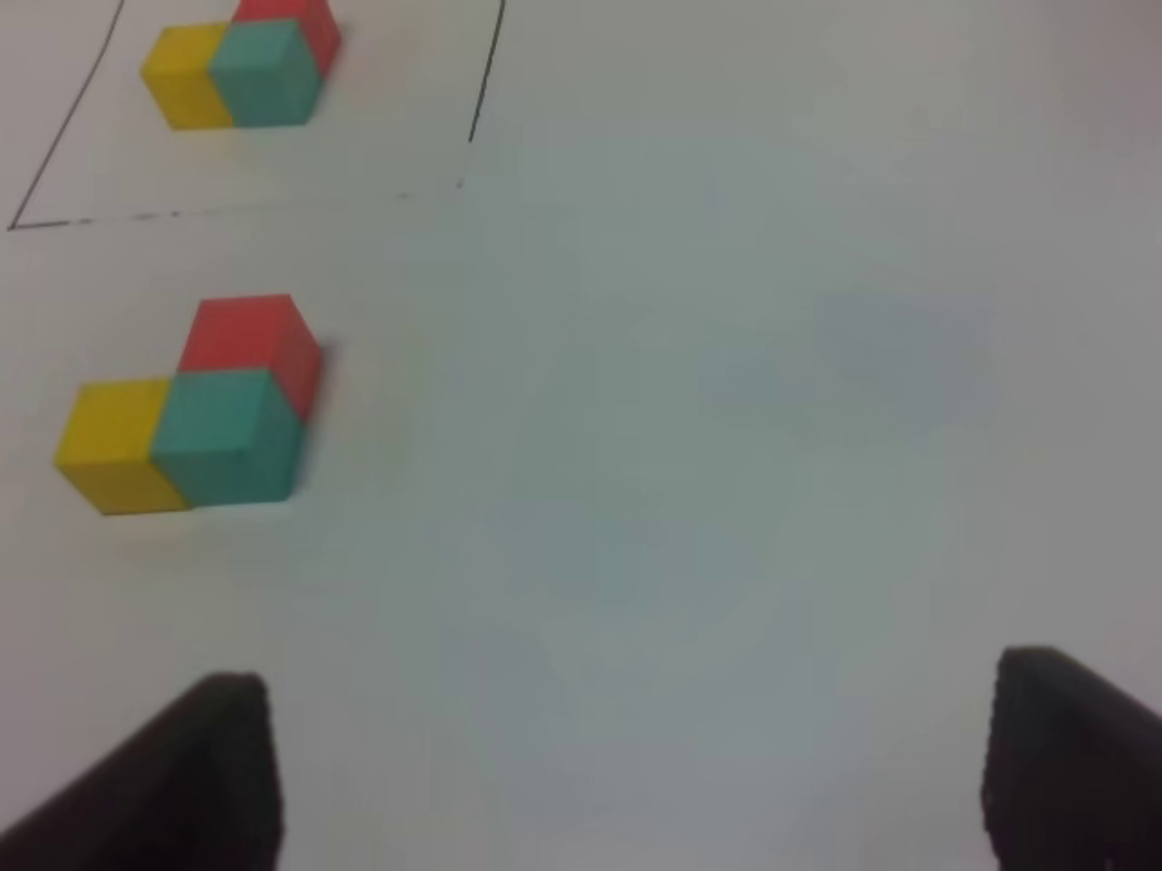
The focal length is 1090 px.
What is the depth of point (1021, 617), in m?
0.361
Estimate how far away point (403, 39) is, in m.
0.635
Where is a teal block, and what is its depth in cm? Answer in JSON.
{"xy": [227, 440], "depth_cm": 41.0}
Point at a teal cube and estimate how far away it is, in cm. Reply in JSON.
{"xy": [264, 71], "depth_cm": 56.7}
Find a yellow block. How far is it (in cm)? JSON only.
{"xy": [102, 454], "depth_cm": 41.3}
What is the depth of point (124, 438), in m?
0.416
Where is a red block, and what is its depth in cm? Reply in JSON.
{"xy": [247, 331], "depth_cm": 44.2}
